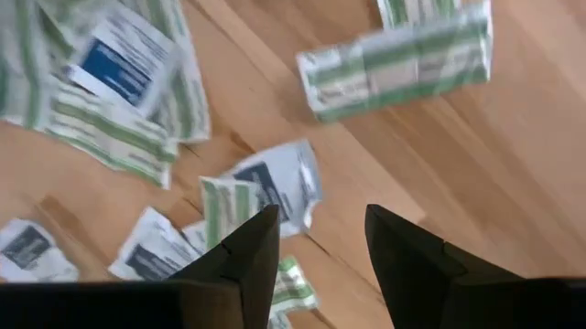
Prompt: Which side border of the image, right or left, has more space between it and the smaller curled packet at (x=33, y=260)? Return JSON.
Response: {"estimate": "right"}

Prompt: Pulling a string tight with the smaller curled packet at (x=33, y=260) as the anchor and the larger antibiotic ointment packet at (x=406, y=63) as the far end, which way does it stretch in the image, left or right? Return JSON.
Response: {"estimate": "right"}

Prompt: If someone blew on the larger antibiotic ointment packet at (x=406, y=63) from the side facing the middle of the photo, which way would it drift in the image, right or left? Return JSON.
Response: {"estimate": "right"}

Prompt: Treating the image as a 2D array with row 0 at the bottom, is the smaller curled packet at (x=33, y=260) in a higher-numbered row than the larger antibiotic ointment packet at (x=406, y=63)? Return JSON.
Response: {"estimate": "no"}

